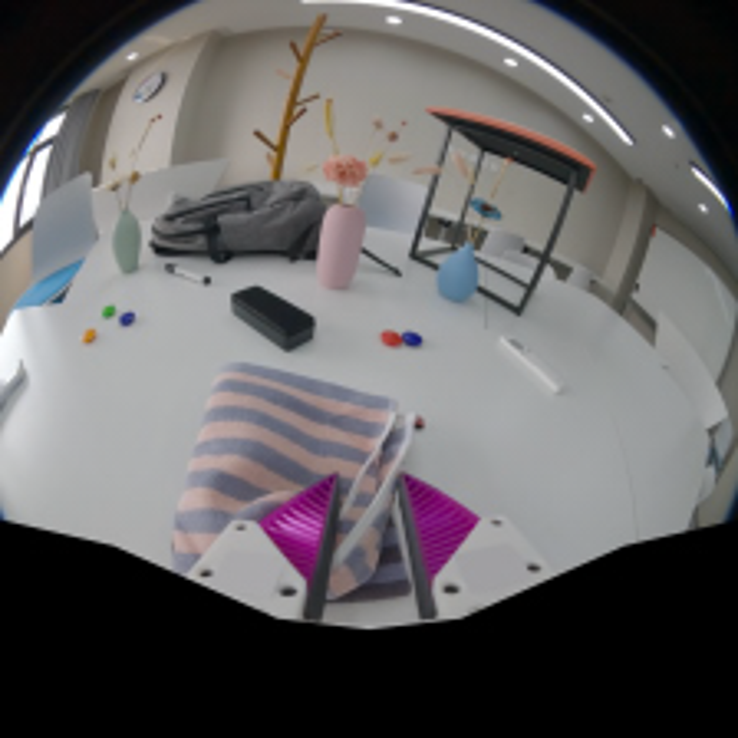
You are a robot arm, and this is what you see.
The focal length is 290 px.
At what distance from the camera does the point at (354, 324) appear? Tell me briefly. 42.7 centimeters, roughly.
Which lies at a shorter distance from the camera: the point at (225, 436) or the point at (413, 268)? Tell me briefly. The point at (225, 436).
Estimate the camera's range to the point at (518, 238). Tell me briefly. It's 203.4 centimeters away.
